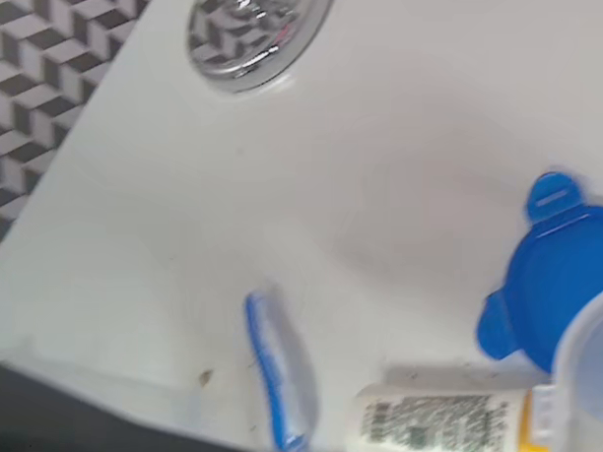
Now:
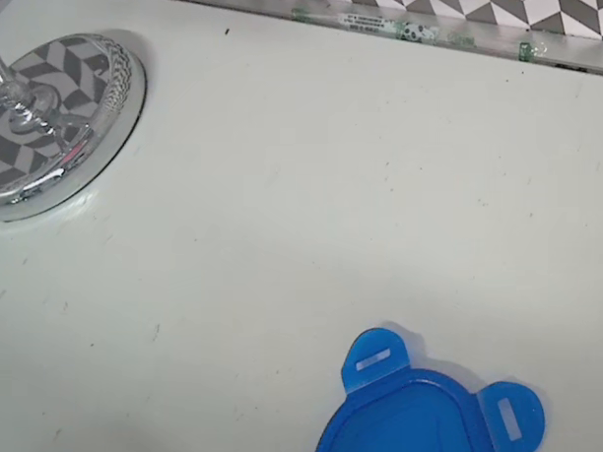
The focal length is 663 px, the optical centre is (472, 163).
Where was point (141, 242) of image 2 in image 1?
[343, 105]
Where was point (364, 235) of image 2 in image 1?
[537, 93]
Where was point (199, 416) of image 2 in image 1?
[405, 242]
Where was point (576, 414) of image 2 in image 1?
out of view
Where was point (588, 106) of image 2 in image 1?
out of view
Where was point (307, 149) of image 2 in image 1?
[481, 18]
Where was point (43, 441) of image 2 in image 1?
[285, 260]
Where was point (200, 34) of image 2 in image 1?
out of view
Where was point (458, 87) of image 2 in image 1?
out of view
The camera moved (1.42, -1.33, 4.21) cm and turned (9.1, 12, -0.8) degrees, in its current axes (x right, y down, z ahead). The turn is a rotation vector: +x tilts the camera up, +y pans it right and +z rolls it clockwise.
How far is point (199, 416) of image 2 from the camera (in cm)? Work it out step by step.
In image 1: (405, 242)
Lens distortion: small, but non-square pixels can throw off triangulation
Depth by eye ≈ 33.6 cm
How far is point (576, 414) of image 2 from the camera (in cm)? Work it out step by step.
In image 1: out of view, so can't triangulate
Depth by eye ≈ 29.1 cm
